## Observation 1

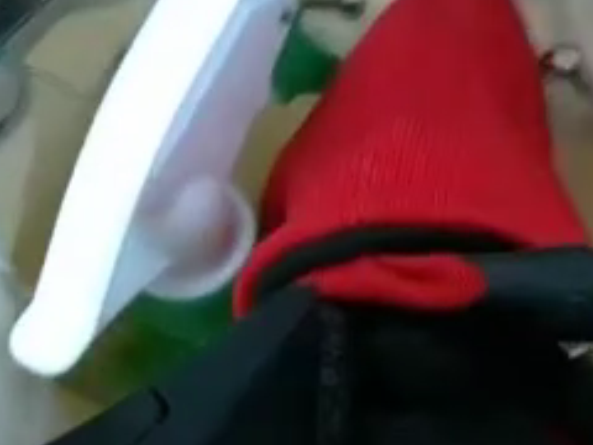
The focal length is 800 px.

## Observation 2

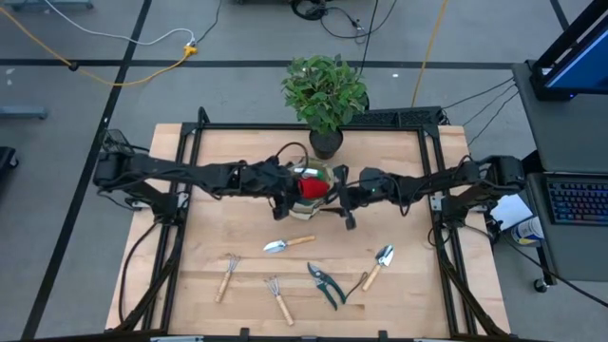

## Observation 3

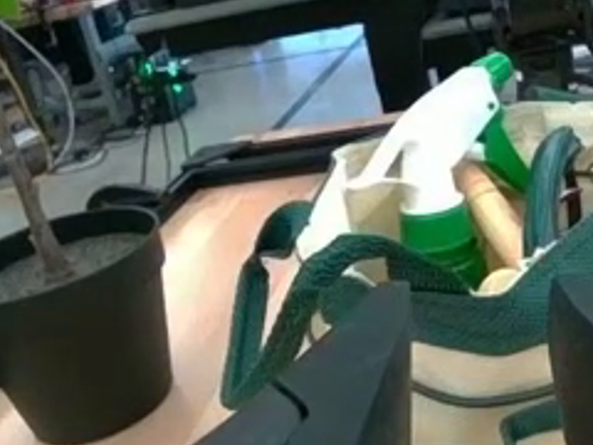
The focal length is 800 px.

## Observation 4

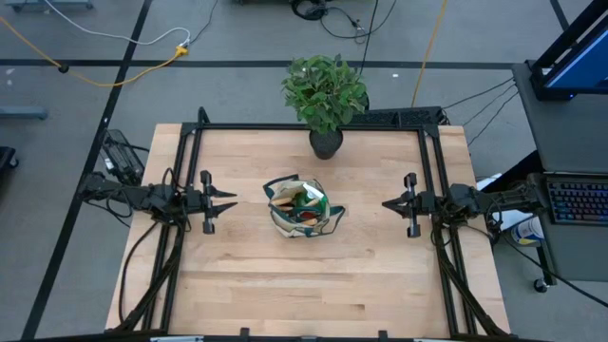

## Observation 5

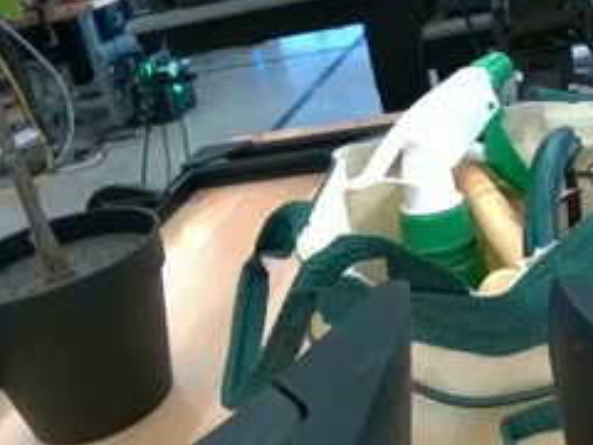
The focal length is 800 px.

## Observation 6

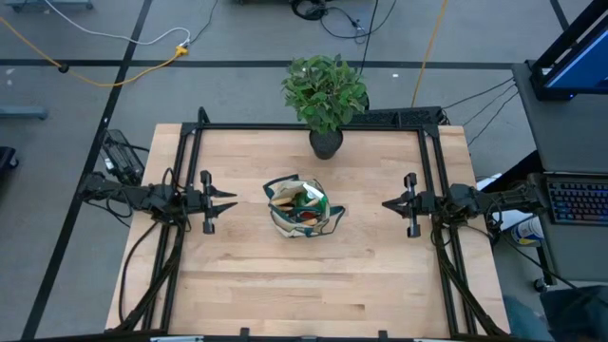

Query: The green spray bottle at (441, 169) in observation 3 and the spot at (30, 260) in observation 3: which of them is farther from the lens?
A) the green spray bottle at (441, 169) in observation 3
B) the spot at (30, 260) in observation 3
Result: B)
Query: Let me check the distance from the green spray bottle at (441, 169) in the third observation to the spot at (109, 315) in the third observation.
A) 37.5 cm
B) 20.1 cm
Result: B)
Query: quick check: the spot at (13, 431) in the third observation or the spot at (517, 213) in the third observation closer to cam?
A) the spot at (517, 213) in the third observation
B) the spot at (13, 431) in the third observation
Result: A)
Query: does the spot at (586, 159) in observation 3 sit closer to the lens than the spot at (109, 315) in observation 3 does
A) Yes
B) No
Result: A)
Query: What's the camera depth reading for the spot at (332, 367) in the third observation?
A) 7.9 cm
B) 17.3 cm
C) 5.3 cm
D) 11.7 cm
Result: A)
